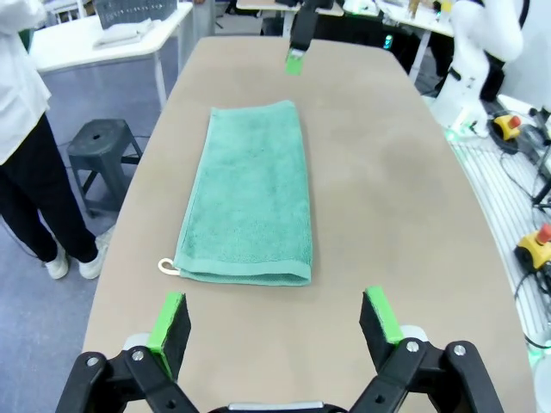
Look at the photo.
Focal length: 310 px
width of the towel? Around 17.2 cm.
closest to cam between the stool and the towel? The towel.
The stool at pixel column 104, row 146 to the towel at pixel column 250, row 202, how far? Around 106.8 cm.
